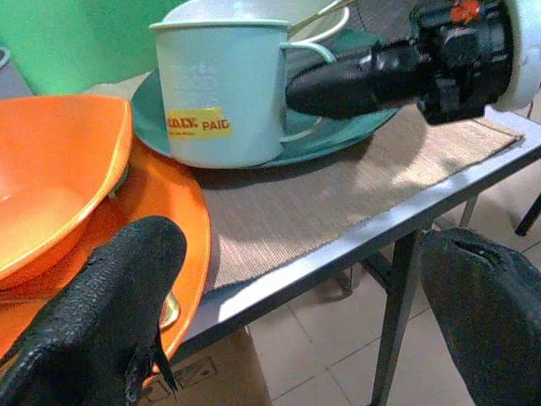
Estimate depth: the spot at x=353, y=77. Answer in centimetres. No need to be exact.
Approximately 18 centimetres.
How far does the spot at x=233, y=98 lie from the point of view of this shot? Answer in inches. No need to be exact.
Approximately 8 inches.
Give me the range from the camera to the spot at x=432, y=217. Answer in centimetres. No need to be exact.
Approximately 23 centimetres.
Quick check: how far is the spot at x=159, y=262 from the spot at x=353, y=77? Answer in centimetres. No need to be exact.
Approximately 14 centimetres.
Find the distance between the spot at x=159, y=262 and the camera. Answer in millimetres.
Approximately 84 millimetres.
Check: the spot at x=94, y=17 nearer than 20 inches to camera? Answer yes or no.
Yes.
